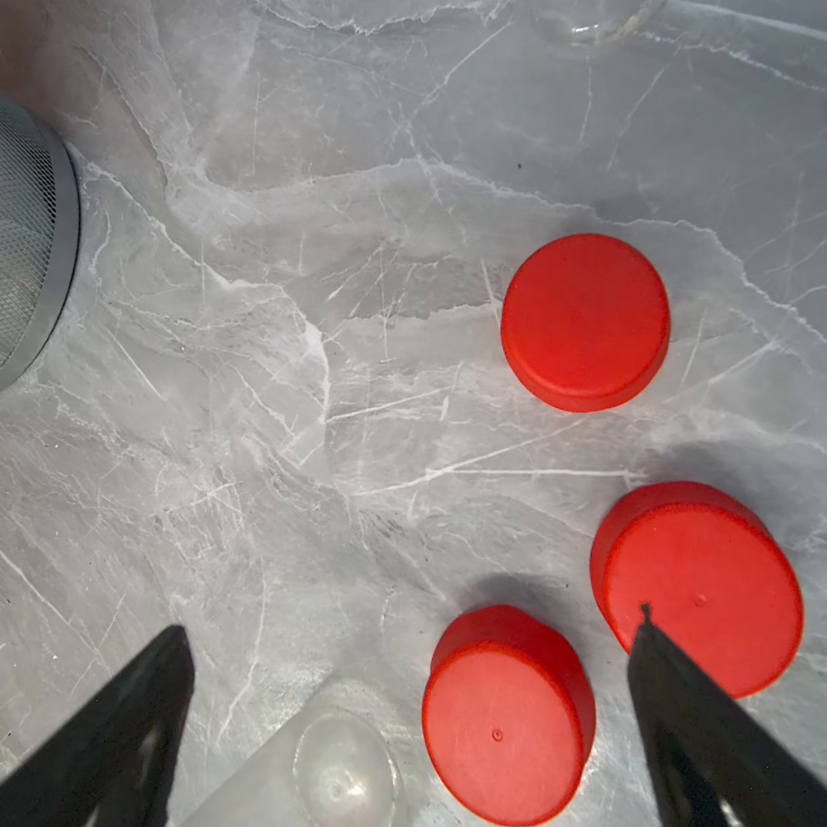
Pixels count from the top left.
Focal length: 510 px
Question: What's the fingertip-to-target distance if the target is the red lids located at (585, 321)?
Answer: The gap from the gripper tips to the red lids located at (585, 321) is around 5.8 inches.

